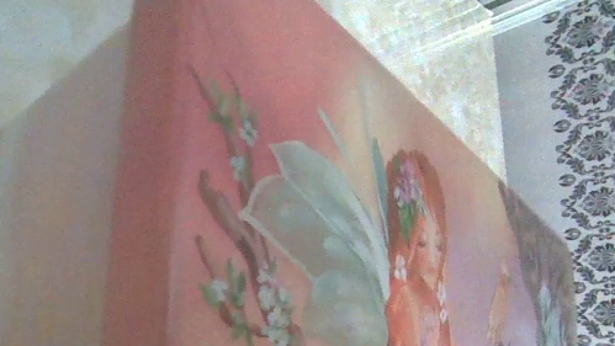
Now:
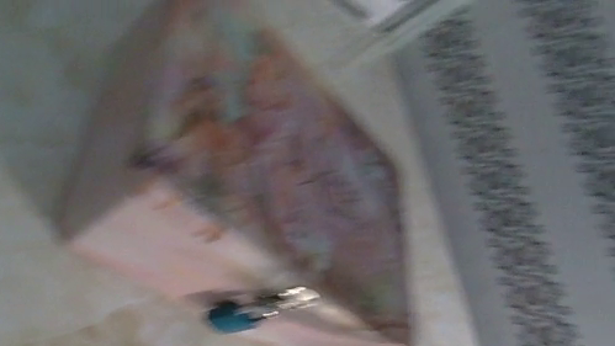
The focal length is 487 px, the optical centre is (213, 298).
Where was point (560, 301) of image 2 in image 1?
out of view
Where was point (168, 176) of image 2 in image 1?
out of view
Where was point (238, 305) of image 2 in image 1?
out of view
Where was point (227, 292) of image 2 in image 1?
out of view
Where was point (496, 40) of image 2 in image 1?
out of view
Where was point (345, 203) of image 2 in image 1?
out of view
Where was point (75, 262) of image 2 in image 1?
out of view
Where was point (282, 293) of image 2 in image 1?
out of view
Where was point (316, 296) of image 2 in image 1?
out of view
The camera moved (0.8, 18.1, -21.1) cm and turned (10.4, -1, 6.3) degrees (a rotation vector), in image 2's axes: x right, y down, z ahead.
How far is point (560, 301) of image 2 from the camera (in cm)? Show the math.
In image 1: out of view, so can't triangulate
Depth ≈ 66.8 cm
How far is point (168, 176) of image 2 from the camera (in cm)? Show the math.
In image 1: out of view, so can't triangulate
Depth ≈ 21.3 cm
